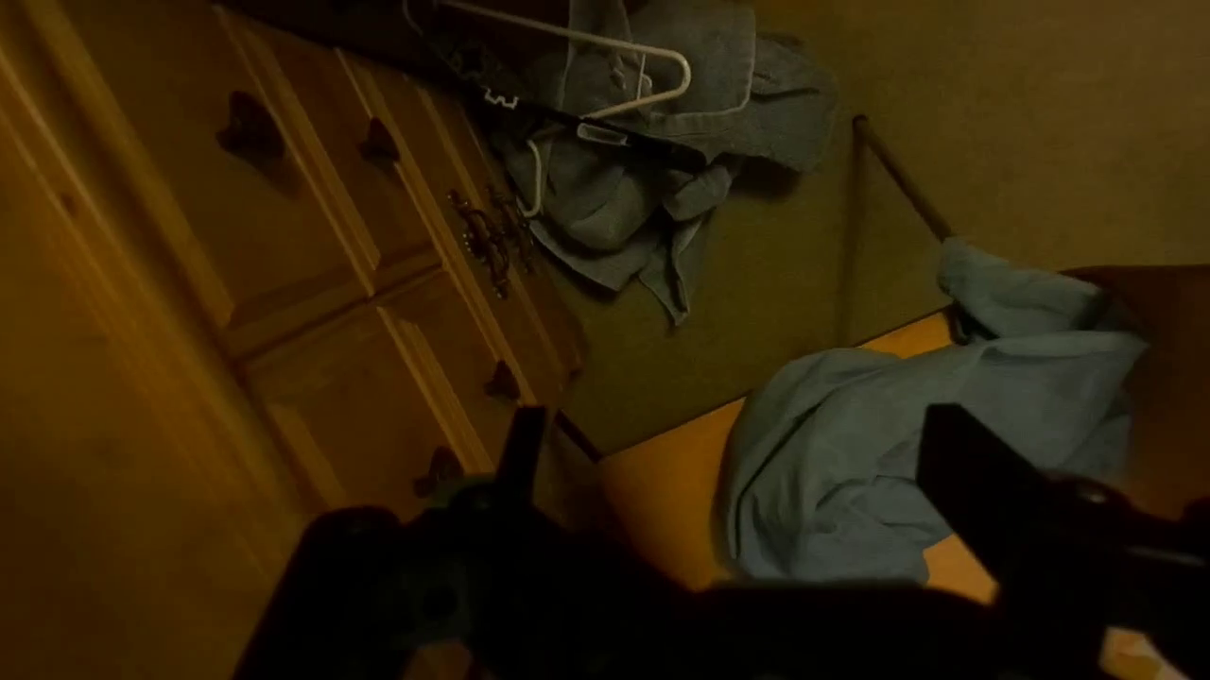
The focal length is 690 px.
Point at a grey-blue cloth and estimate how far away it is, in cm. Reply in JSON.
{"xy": [829, 518], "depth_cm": 51.0}
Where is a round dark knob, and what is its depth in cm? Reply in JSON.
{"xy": [250, 138], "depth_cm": 30.8}
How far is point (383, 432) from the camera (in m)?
0.343
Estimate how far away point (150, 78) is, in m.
0.285
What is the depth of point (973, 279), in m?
0.543
